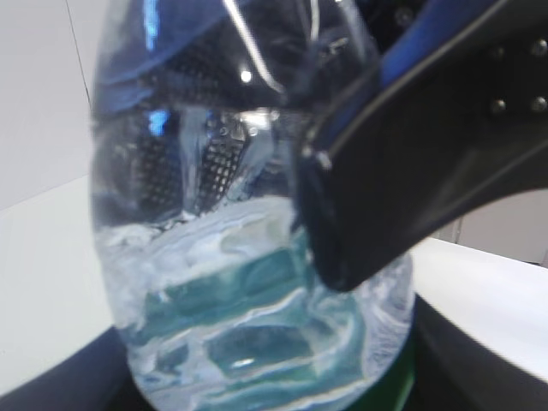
the spot at (43, 383) observed depth - 7.0 cm
the spot at (86, 20) distance from viewpoint - 93.2 cm
the spot at (413, 386) camera depth - 8.6 cm
nearer of the spot at (82, 86) and the spot at (521, 375) - the spot at (521, 375)
